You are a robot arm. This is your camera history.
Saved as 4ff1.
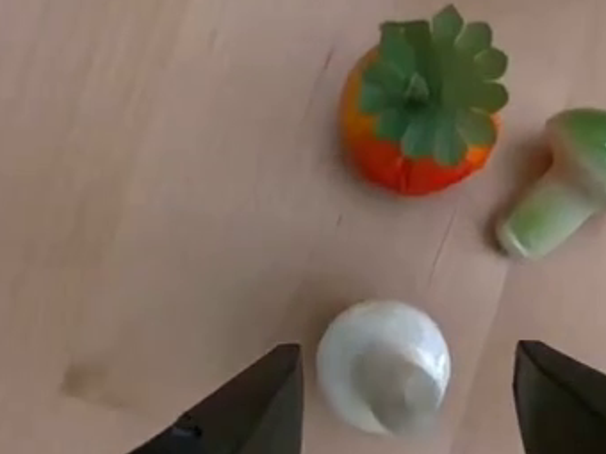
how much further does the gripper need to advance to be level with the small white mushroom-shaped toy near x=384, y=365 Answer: 0.012 m
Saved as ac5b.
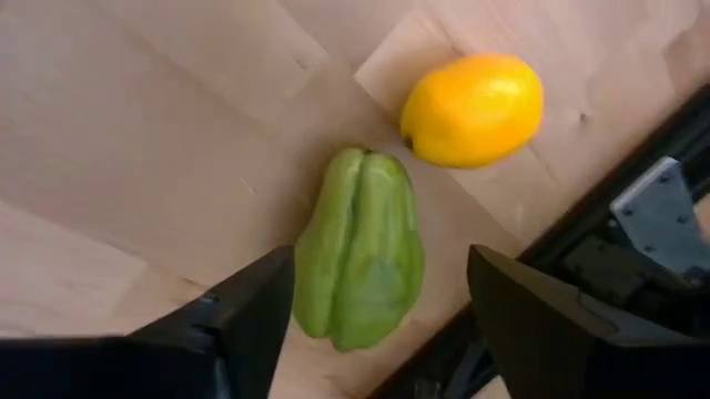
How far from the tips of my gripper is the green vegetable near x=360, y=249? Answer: 0.051 m
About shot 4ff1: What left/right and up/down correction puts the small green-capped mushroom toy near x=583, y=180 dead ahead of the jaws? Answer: right 0.040 m; up 0.032 m
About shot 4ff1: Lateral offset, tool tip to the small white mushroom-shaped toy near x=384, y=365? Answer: left 0.003 m
